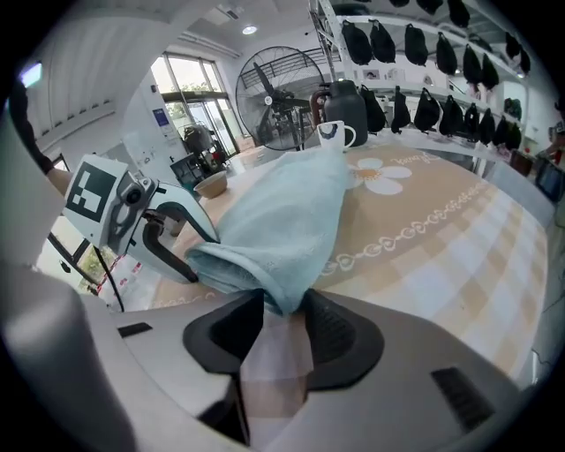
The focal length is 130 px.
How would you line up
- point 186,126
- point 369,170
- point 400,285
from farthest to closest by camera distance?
point 186,126 → point 369,170 → point 400,285

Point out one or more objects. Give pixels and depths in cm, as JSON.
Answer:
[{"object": "white cup", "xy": [334, 134], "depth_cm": 31.3}]

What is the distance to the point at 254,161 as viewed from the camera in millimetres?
2778

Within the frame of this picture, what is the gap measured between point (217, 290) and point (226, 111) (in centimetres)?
616.0

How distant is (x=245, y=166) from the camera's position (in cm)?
274.4

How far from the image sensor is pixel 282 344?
8.3 cm

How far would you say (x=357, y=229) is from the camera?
0.144m

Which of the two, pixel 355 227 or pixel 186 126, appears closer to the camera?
pixel 355 227

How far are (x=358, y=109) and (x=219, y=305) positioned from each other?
0.539 metres

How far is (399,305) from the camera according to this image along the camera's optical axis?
7.6cm

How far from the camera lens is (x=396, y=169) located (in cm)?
21.9

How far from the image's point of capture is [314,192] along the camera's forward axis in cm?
15.2

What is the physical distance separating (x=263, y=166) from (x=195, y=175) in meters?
3.244

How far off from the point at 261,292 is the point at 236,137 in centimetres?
578.9

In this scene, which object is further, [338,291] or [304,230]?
[304,230]

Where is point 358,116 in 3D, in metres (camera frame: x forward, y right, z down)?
(0.318, 0.228, -0.336)

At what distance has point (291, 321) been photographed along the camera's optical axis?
0.314 feet

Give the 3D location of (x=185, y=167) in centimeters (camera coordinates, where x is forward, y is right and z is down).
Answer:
(250.1, -231.9, -130.9)
